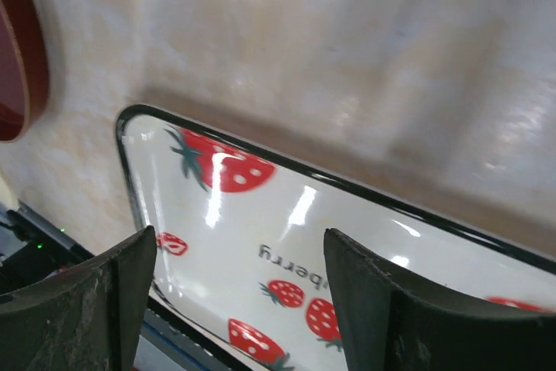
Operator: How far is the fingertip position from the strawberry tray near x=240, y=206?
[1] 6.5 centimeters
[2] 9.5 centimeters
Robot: 2
